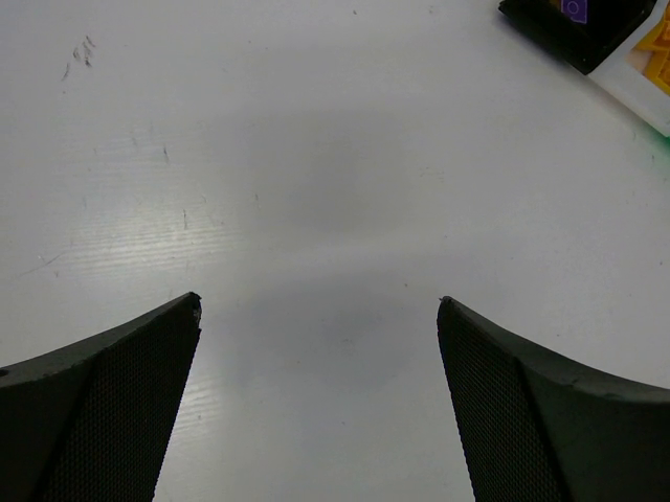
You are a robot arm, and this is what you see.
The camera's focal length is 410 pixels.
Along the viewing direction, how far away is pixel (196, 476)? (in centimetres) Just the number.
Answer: 35.1
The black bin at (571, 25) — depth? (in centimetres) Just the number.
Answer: 39.9
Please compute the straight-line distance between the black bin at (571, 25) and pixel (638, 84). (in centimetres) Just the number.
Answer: 9.7
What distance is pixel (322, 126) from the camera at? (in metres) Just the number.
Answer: 0.385
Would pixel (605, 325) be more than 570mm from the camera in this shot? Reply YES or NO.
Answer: NO
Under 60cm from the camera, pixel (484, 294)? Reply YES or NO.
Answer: YES
